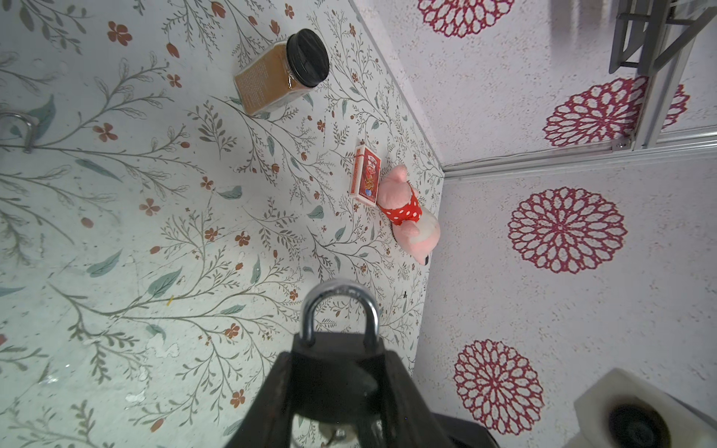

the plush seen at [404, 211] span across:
69 millimeters
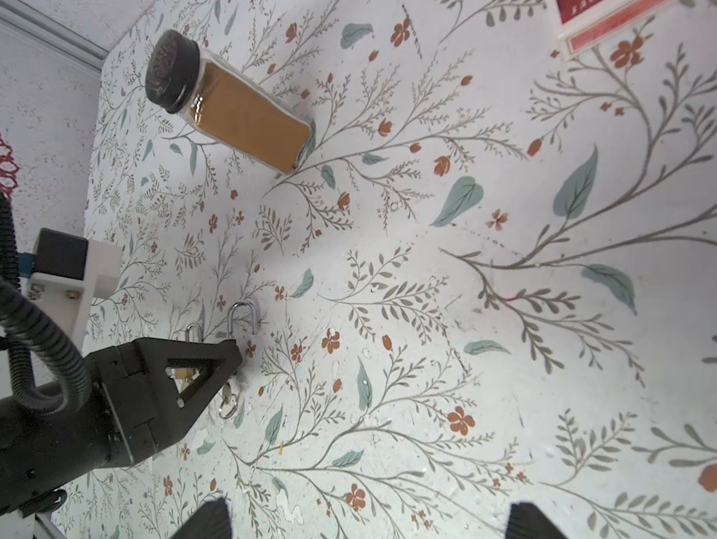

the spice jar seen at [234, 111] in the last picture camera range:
255 millimeters
